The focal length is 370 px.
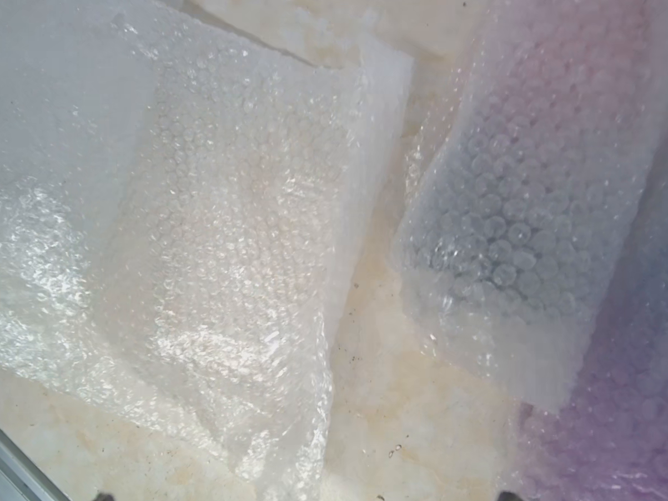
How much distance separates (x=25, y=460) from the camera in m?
0.31

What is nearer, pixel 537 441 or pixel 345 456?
pixel 537 441

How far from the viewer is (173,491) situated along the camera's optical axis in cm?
28.3

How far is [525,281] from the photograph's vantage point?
0.568ft

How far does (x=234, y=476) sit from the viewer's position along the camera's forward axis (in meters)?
0.28

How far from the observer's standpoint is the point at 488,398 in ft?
0.85

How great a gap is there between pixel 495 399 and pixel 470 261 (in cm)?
12.7

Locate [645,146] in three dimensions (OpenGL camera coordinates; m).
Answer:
(0.136, 0.042, -0.179)

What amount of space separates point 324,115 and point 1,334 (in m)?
0.35

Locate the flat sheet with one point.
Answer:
[127, 194]

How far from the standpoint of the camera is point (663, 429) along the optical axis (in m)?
0.16

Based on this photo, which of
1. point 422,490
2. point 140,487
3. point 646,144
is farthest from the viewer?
point 140,487

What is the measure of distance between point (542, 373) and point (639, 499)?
2.36 inches

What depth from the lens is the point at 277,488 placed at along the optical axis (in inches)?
10.64

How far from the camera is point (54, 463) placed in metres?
0.30

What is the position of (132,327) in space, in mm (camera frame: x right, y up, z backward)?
(-171, -61, -300)

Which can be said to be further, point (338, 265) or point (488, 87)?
point (338, 265)

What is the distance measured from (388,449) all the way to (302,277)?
13.3cm
